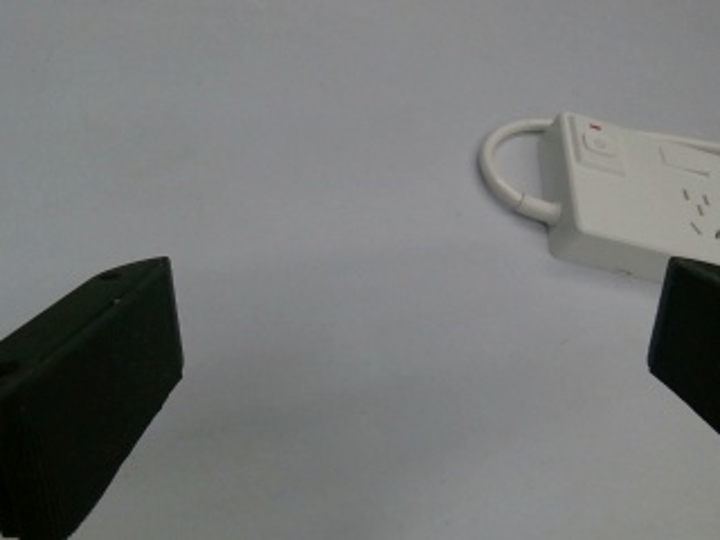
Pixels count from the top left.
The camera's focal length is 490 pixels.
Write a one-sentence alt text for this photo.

A white power strip with a looped cord lies on a pale grey surface, with two dark gripper jaws in the foreground.

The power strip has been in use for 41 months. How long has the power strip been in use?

41 months

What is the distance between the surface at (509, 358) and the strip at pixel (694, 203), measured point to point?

14.0 cm

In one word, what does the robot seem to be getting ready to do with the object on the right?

Grasping

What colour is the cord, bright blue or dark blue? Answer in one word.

White

